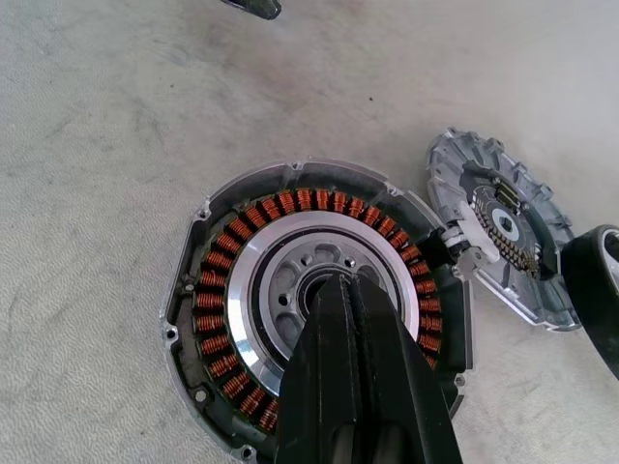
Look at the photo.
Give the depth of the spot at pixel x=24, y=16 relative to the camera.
approx. 5.6 in
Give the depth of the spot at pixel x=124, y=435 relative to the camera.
approx. 3.9 in
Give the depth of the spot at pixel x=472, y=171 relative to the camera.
approx. 6.3 in
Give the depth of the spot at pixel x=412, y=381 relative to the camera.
approx. 2.5 in
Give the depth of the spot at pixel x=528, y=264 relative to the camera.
approx. 5.7 in
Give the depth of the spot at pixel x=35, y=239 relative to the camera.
approx. 4.4 in
